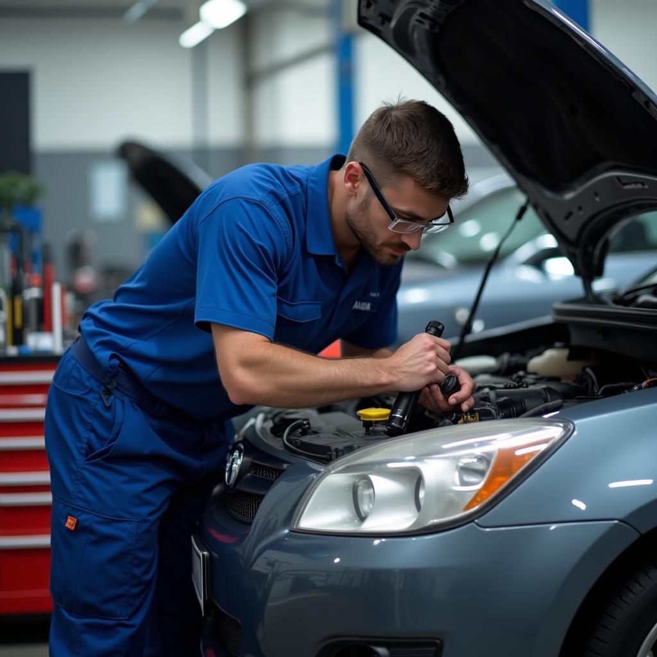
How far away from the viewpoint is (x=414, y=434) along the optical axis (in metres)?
1.51

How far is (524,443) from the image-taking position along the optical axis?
4.51 ft

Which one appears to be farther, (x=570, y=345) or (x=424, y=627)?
(x=570, y=345)

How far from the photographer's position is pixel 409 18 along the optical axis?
2016mm

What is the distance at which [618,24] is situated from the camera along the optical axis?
297 inches

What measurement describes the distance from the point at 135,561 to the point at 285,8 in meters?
12.6

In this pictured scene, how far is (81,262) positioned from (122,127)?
336 cm

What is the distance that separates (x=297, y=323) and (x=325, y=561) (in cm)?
58

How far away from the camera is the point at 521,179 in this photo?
2.34 m

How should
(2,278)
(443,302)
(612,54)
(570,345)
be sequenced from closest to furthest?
(612,54) < (570,345) < (2,278) < (443,302)

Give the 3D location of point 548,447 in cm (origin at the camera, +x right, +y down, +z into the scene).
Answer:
(35, 19, 136)

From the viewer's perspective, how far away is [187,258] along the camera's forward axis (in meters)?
1.79

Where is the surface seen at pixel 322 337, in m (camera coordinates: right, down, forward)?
(-0.01, 0.02, 1.99)

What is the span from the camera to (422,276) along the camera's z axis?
4695mm

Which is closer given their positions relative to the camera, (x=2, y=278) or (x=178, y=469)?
(x=178, y=469)

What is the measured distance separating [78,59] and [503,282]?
11.3 metres

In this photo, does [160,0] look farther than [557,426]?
Yes

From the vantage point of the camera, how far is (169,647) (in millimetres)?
2096

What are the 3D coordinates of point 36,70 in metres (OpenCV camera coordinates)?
(-4.65, -4.11, 13.80)

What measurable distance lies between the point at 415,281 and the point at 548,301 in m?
0.70

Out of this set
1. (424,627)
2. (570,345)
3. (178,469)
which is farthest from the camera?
(570,345)

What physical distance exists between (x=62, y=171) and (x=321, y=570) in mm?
13589

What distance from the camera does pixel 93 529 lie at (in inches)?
71.4
